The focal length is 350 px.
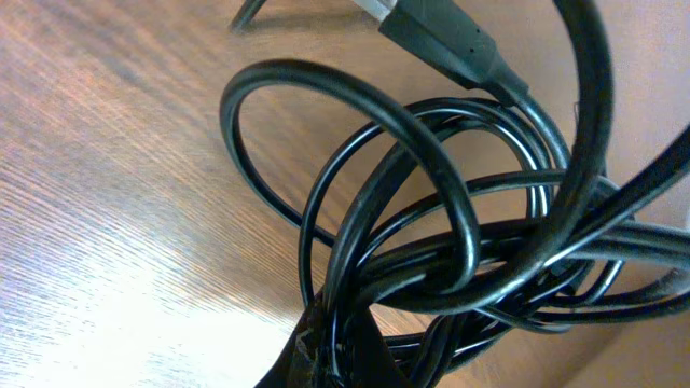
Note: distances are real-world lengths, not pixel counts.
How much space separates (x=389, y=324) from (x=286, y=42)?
0.25m

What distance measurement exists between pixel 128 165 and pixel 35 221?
0.05 m

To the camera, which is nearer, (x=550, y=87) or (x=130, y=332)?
(x=130, y=332)

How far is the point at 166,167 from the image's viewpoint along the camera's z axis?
165 millimetres

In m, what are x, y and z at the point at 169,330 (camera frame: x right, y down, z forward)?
(-0.107, 0.083, 0.211)

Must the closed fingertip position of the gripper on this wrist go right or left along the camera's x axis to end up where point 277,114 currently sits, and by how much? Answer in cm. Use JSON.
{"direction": "left", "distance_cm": 3.3}

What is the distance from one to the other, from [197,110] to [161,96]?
0.051 ft

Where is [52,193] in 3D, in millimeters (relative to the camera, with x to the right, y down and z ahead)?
(-126, -1, 149)

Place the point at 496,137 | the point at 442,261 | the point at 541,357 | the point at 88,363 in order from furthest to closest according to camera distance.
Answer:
the point at 541,357
the point at 496,137
the point at 88,363
the point at 442,261

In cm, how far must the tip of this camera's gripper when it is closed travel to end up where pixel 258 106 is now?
11.5

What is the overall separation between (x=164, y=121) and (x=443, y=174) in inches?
5.21

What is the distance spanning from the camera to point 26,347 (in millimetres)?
177

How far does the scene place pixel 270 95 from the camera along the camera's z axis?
6.68 inches

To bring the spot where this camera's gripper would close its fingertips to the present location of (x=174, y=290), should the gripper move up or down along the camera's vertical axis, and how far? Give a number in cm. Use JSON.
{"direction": "down", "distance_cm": 2.1}

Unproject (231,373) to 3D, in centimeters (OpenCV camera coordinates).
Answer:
(-8.4, 13.1, 25.4)

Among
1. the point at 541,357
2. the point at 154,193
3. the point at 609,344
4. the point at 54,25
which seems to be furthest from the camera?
the point at 609,344

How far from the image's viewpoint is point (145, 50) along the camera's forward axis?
0.14 m

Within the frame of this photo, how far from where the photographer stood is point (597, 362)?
0.74 metres

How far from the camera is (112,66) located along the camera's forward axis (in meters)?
0.14

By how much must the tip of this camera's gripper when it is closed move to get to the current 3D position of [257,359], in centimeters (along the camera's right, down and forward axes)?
(-6.5, 8.9, 16.4)

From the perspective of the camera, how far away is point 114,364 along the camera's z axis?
20.6 centimetres

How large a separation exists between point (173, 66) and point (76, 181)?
66 mm

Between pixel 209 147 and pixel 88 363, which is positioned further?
pixel 88 363

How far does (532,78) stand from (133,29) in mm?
240

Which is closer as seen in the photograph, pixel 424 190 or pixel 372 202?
pixel 372 202

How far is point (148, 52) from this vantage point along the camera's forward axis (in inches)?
5.50

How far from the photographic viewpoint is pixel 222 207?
0.615 feet
